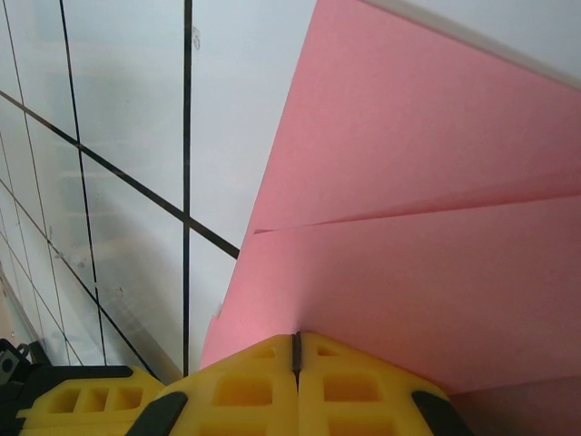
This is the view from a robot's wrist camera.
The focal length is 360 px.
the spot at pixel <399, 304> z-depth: 7.1 centimeters
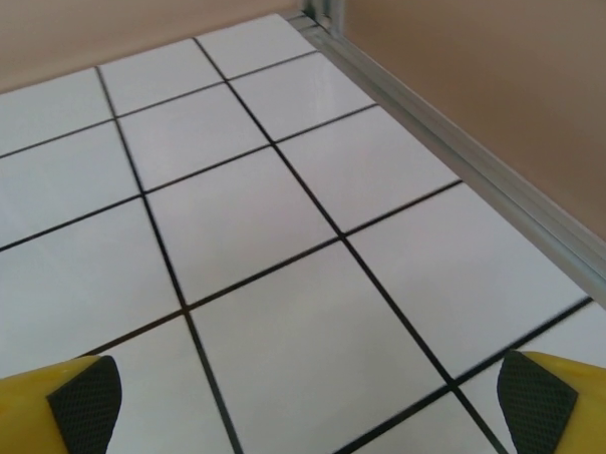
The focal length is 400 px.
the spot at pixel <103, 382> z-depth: 8.7 centimeters
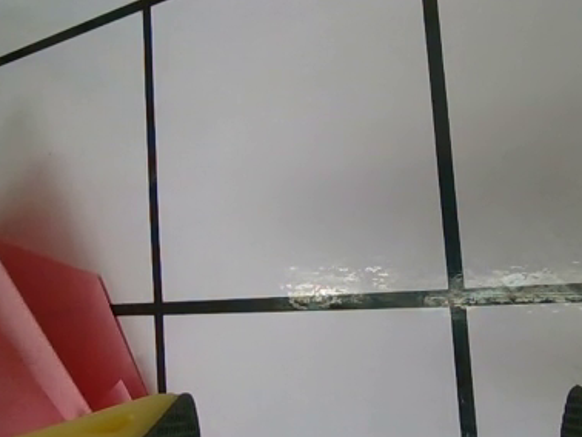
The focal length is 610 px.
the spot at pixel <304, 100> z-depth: 16.6 centimeters
